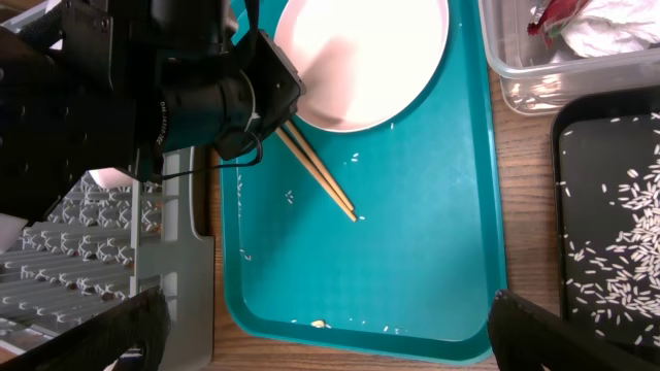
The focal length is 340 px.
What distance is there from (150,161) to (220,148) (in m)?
0.094

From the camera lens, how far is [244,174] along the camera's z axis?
410mm

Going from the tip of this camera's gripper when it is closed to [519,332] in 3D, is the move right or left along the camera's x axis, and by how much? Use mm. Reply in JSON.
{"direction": "right", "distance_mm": 47}

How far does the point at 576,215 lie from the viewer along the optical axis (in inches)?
10.11

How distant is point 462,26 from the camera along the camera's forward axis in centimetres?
30.1

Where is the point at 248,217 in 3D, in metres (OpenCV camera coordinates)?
(-0.096, 0.041, 0.405)

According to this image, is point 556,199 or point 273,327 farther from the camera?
point 273,327

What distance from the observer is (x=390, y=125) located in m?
0.328

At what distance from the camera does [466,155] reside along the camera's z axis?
11.61 inches

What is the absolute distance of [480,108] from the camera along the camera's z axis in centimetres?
28.7

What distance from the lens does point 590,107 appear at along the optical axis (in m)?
0.244

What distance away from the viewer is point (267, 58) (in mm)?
262

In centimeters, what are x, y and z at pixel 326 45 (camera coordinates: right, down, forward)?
(-0.1, -15.1, 36.3)

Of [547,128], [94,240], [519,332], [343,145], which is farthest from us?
[94,240]

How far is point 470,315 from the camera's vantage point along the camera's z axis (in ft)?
0.944

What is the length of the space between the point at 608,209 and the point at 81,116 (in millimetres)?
339

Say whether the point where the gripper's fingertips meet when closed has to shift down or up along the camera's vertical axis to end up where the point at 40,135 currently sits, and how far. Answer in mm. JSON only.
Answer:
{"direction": "up", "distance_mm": 55}

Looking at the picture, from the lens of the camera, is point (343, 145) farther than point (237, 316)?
No

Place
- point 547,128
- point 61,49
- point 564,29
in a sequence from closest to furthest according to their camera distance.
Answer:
1. point 61,49
2. point 564,29
3. point 547,128

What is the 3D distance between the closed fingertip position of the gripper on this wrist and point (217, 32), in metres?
0.161

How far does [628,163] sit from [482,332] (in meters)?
0.172

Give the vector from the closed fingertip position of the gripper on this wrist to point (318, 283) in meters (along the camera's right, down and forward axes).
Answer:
(-0.009, 0.072, 0.263)

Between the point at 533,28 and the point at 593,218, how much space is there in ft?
0.490

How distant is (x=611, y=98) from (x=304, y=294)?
315 millimetres

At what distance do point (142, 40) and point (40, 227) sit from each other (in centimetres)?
60.5

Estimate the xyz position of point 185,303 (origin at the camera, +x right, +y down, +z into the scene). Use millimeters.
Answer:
(-168, 141, 394)

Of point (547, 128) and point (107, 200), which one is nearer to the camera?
point (547, 128)
